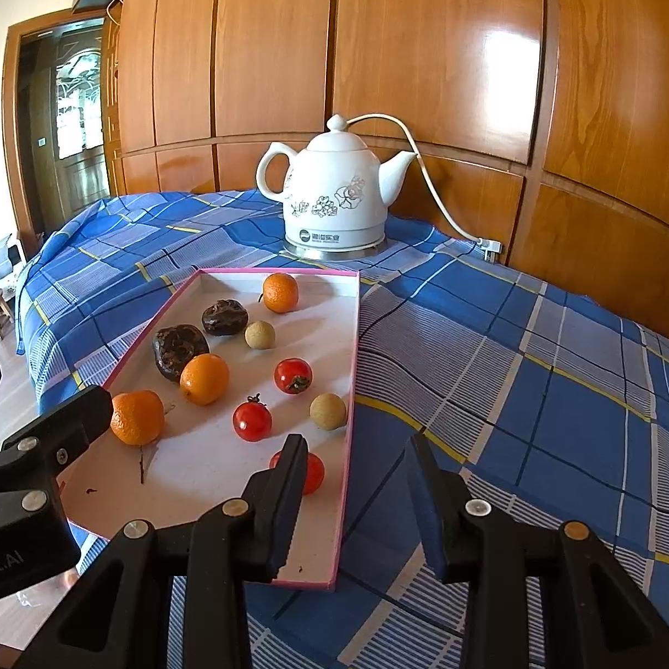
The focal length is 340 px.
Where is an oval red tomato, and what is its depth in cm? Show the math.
Position in the image: (294, 375)
Edge pixels: (274, 376), (312, 376)
Span in the image = 312 - 274 = 38 px
Physical span ~ 2.8 cm
Distance = focal length * physical span / span in the image = 340 * 2.8 / 38 = 25.1 cm
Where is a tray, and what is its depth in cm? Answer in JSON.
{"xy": [199, 464], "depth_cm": 19.4}
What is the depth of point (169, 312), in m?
0.296
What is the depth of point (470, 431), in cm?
23.6
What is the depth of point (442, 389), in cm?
26.6
